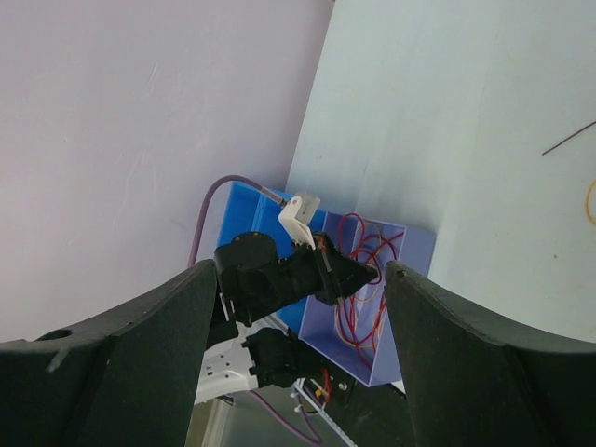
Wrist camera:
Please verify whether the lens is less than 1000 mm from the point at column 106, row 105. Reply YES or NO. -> YES.
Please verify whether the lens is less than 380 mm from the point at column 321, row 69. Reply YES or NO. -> NO.
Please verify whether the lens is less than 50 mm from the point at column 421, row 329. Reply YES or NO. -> NO.
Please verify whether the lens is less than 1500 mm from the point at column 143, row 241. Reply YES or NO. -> YES.
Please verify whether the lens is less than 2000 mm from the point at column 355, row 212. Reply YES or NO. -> YES.
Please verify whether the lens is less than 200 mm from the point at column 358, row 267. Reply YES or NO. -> NO.
